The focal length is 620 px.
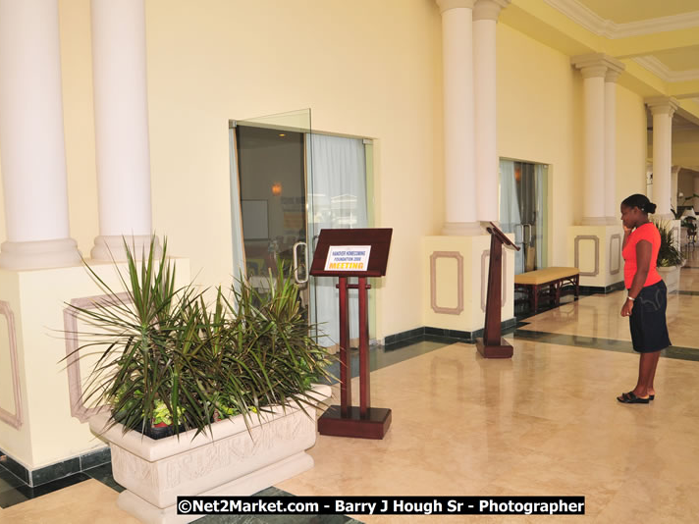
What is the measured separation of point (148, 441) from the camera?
9.43 feet

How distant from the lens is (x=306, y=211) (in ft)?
16.7

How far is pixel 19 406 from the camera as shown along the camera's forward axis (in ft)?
11.4

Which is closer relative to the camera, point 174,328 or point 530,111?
point 174,328

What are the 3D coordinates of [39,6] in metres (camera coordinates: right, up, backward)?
(-1.76, 1.46, -3.53)

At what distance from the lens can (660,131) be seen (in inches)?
570

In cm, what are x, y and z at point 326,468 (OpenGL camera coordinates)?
(-13, -118, -351)

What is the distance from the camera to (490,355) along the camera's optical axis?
6051 mm

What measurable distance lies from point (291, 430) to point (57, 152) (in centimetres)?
212

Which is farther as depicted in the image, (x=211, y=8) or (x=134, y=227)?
(x=211, y=8)

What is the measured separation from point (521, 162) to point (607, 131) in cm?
268

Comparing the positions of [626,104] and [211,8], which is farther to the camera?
[626,104]

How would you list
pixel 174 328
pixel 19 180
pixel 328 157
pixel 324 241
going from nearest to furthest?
pixel 174 328
pixel 19 180
pixel 324 241
pixel 328 157

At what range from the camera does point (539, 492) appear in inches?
124

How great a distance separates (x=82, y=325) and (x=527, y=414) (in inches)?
118

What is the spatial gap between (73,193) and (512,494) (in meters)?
3.28

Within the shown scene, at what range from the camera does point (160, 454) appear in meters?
2.84

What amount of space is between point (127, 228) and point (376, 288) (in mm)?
3285

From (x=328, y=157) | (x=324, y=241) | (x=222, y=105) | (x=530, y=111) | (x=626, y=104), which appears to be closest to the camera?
(x=324, y=241)

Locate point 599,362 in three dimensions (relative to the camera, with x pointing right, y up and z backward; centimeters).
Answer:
(236, -95, -579)

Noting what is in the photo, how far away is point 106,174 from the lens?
3.92 meters

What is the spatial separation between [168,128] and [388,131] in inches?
111

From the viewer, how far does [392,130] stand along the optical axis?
22.4 feet
